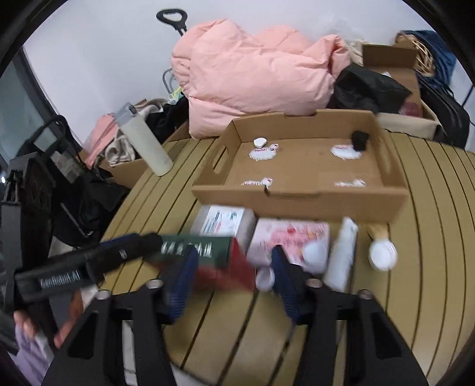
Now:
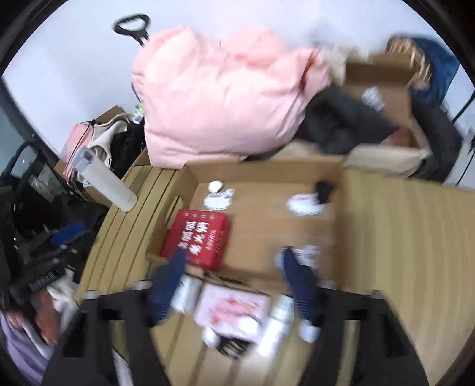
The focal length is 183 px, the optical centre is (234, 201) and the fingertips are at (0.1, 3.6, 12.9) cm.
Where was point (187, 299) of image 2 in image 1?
[242, 232]
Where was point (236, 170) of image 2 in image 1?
[279, 127]
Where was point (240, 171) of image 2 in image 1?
[284, 127]
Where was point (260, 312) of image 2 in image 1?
[323, 238]
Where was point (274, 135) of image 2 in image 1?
[313, 97]
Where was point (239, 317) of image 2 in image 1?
[301, 245]
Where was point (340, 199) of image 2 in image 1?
[375, 146]
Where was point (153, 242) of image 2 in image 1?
[202, 177]
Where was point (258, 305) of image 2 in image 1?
[319, 232]
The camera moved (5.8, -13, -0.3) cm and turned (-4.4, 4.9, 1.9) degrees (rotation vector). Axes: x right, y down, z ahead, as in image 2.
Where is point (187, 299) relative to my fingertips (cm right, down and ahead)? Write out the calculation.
Same point in image 1: (242, 232)
Lens distortion: too large to triangulate
Depth ≈ 24.1 cm
Right of the camera ≈ -7.1 cm
Down from the camera ≈ 14.7 cm
Offset = (right, down, depth) - fingertips = (-7.1, 14.7, 24.1) - (0.1, 3.6, 12.9) = (-7.2, 11.1, 11.2) cm
Between the fingers? no
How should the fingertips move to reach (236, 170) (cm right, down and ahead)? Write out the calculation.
Same point in image 1: (279, 127)
Lens distortion: too large to triangulate
Depth ≈ 34.9 cm
Right of the camera = (x - centre x) · depth / focal length = (236 - 234) · 34.9 / 183 = 0.4 cm
Down from the camera = (y - centre y) · depth / focal length = (170 - 201) · 34.9 / 183 = -5.9 cm
Offset = (right, down, depth) - fingertips = (0.4, -5.9, 34.9) - (0.1, 3.6, 12.9) = (0.3, -9.5, 22.0) cm
Between the fingers? no
